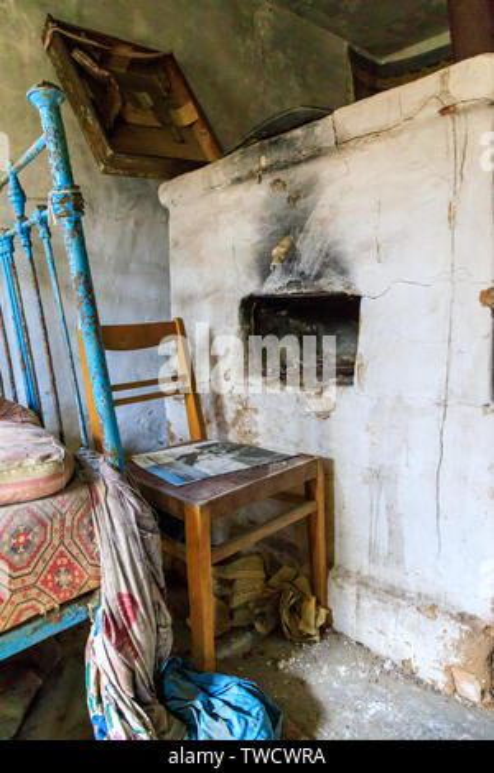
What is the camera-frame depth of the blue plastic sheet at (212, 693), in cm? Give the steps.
Opposite edges: (159, 689), (281, 728)
Physical size across the line of sight ≈ 33.0 cm
Size in the image = √((281 - 159)² + (728 - 689)²) = 128 px
Focal length ≈ 470 px
Depth = focal length · physical size / size in the image = 470 · 33.0 / 128 = 121.2 cm
